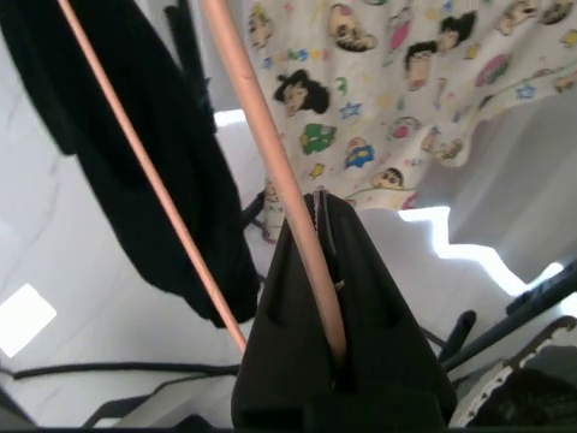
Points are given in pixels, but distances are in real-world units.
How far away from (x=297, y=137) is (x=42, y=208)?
1.112m

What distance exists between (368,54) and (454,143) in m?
0.230

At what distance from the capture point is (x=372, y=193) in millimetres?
603

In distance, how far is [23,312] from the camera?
1.103m

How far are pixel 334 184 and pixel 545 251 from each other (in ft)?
2.538

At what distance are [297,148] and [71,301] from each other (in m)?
0.953

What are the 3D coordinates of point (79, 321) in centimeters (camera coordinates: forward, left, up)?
(109.0, 59.7, -30.1)

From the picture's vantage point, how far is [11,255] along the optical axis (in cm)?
117.2

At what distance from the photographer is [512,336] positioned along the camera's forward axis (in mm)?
696

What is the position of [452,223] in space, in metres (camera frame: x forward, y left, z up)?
(1.184, -0.500, -0.021)

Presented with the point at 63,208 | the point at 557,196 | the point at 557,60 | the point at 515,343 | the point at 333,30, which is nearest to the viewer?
the point at 333,30

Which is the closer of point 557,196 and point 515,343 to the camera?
point 515,343

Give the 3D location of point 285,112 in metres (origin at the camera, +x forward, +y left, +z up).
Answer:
(0.444, 0.004, 0.118)

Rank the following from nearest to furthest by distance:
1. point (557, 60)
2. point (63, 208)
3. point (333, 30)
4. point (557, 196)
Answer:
point (333, 30)
point (557, 60)
point (557, 196)
point (63, 208)

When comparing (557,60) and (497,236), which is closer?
(557,60)

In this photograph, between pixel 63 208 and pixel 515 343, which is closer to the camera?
pixel 515 343

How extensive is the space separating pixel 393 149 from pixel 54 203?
3.778ft

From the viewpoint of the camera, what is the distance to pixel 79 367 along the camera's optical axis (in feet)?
3.420

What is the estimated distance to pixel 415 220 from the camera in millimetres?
1204

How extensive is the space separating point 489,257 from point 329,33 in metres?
0.976

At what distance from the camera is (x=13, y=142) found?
4.467 feet

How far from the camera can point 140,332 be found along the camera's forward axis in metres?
1.073

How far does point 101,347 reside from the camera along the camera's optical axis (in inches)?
41.78
